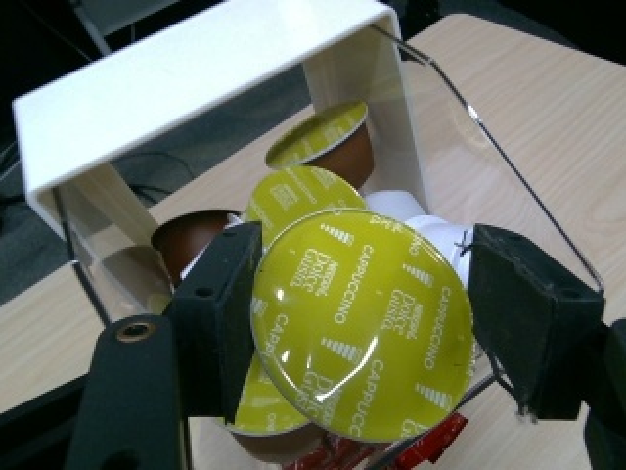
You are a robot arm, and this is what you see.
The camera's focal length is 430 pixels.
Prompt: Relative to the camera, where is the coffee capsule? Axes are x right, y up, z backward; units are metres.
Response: (0.006, -0.019, -0.090)

